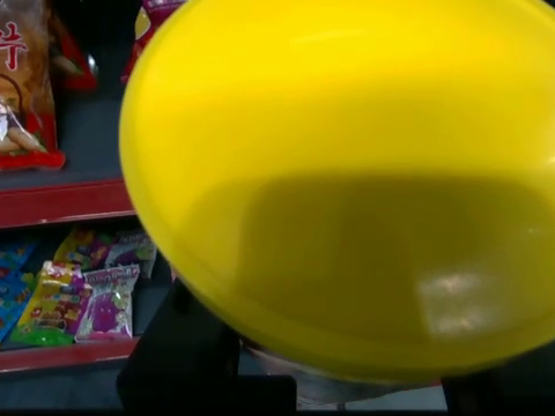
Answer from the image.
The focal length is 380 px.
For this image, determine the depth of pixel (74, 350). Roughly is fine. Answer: 70cm
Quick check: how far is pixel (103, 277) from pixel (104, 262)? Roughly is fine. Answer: 5cm
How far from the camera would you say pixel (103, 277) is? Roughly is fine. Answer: 75cm
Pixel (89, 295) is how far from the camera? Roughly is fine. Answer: 73cm
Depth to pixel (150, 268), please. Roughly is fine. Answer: 77cm
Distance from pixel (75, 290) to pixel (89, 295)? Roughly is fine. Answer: 4cm
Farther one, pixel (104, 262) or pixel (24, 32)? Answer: pixel (104, 262)
